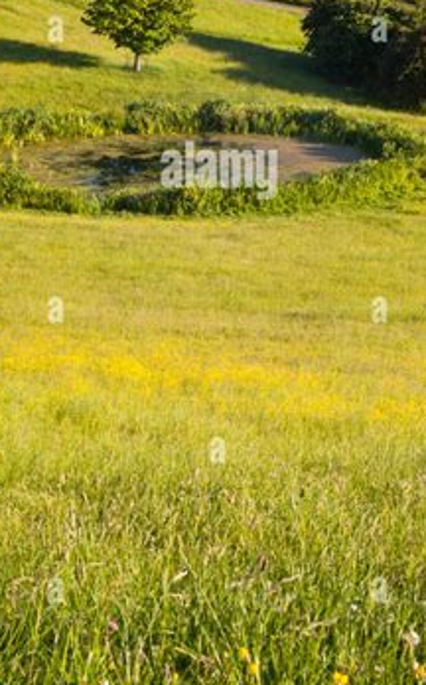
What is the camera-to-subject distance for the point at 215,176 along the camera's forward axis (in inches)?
1289

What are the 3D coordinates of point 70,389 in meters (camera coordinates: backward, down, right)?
(-13.12, 0.56, -1.72)

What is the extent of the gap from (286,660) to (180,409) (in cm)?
776

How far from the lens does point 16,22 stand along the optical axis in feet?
166

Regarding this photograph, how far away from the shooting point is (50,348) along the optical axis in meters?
16.5

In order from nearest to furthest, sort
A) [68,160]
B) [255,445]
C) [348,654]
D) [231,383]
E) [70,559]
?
[348,654]
[70,559]
[255,445]
[231,383]
[68,160]

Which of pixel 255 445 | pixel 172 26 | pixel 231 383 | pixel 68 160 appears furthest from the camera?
pixel 172 26

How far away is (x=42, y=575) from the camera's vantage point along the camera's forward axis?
4792mm

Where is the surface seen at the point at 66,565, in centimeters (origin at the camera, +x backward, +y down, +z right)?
(-463, 92, -61)

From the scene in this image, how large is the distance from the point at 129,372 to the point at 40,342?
248cm

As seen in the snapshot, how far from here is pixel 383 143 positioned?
36337 millimetres

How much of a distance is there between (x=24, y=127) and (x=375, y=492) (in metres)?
32.8

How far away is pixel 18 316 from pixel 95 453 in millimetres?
11067

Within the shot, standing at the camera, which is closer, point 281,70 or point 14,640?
point 14,640

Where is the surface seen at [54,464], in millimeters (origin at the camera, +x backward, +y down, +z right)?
(-7901, 868, -1143)

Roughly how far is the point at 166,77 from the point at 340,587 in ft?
136

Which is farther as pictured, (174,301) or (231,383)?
(174,301)

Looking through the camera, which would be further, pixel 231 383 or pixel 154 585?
pixel 231 383

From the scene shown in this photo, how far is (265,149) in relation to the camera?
120 ft

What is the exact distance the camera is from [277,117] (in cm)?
3951

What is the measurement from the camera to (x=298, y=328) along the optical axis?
19854 mm

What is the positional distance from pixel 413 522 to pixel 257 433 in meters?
4.88

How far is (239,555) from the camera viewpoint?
213 inches
